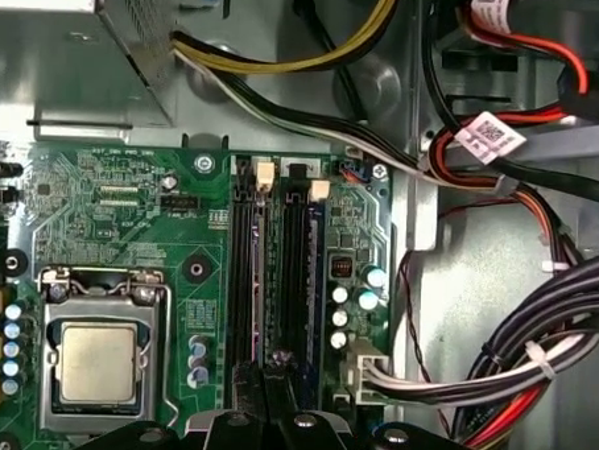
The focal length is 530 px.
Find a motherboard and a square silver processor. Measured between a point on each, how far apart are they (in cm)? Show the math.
Motherboard: at (17, 301), depth ≈ 21.0 cm
Square silver processor: at (96, 351), depth ≈ 20.7 cm
Gap across the image ≈ 3.8 cm
Depth gap = 21.0 - 20.7 = 0.3 cm
Distance = √(gap across the image² + depth gap²) = √(3.8² + 0.3²) = 3.8 cm
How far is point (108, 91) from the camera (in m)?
0.140
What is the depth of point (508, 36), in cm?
15.7
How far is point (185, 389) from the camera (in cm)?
21.3
